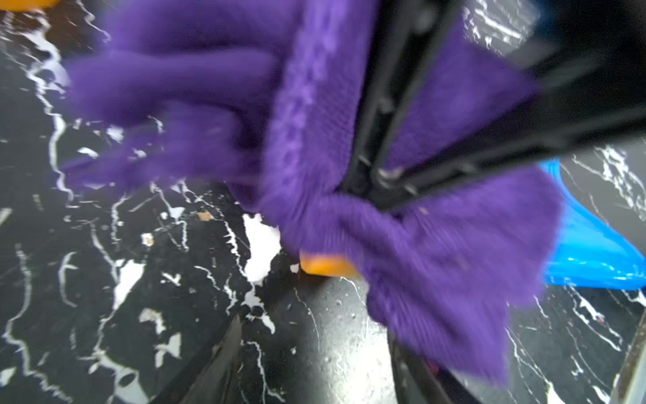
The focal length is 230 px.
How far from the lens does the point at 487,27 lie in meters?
0.305

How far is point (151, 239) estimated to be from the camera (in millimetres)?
134

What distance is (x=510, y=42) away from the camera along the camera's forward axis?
0.993ft

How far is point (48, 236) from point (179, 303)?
0.079m

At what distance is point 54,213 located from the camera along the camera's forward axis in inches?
5.05

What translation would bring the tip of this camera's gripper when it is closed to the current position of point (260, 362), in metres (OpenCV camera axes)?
(-0.030, 0.034, 0.029)

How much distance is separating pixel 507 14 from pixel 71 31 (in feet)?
1.678

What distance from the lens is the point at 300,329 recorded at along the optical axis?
0.440 feet

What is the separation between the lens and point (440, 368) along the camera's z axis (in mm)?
65

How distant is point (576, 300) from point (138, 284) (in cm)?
31.7

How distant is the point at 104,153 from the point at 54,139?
0.097ft

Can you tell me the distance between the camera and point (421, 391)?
68 millimetres

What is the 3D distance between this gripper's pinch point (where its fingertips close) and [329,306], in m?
0.049

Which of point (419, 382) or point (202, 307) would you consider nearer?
point (419, 382)

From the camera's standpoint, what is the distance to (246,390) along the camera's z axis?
119 millimetres

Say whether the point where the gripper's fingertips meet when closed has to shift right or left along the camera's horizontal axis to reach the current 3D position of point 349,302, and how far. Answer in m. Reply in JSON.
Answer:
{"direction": "right", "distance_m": 0.021}

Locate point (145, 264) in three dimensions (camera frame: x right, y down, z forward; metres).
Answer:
(-0.098, 0.036, 0.129)

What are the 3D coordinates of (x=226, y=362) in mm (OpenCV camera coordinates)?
(-31, 54, 79)

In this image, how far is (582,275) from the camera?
0.188 m

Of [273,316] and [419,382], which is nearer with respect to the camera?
[419,382]

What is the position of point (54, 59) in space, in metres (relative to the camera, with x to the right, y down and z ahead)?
(-0.186, -0.092, 0.160)

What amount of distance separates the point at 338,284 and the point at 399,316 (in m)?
0.087

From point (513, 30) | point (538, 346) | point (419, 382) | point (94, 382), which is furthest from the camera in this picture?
point (513, 30)

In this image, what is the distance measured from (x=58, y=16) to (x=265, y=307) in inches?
10.10

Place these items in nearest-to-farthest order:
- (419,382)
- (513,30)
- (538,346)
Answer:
(419,382), (538,346), (513,30)

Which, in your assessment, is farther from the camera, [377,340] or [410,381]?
[377,340]

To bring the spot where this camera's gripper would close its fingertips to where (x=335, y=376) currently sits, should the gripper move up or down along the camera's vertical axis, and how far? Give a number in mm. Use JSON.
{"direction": "down", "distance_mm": 46}
